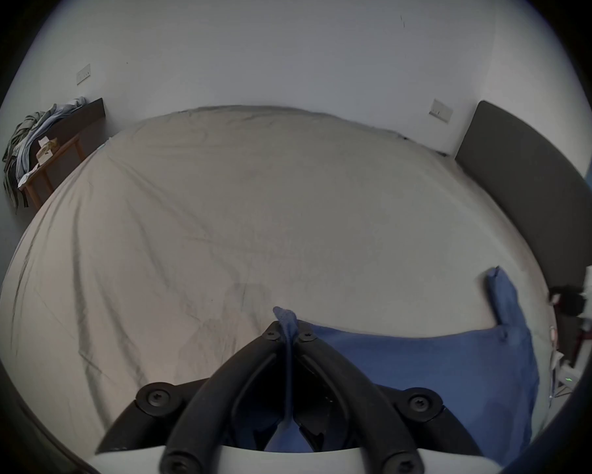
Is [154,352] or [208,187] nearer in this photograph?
[154,352]

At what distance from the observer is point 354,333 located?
0.177 metres

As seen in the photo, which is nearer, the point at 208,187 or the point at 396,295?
the point at 396,295

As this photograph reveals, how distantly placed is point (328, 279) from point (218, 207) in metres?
0.195

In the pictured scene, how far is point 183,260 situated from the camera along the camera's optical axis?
204mm

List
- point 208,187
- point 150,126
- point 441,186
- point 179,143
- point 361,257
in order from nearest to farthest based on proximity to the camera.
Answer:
1. point 361,257
2. point 208,187
3. point 179,143
4. point 441,186
5. point 150,126

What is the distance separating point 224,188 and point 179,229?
111 millimetres

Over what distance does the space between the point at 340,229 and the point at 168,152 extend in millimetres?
471

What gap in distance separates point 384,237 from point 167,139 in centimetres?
65.8

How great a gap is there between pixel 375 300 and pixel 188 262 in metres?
0.233

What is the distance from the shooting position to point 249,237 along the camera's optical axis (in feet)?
0.794

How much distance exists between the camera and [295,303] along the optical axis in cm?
19.2

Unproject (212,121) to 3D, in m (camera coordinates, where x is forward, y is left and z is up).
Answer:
(0.579, 0.315, 0.440)

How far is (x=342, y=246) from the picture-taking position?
0.834 ft

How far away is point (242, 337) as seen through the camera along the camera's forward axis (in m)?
0.161

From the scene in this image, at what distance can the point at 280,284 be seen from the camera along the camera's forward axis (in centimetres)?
20.6

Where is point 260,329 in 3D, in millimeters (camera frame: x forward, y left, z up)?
(169, 35, -92)

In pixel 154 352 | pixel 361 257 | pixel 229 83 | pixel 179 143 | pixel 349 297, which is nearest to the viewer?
pixel 154 352

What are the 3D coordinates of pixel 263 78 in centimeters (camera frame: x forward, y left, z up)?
(65.3, 14.5, 73.5)

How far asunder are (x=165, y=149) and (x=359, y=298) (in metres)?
0.579

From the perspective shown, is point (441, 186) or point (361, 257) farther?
point (441, 186)

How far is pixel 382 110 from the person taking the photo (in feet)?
2.514

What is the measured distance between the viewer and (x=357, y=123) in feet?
2.656
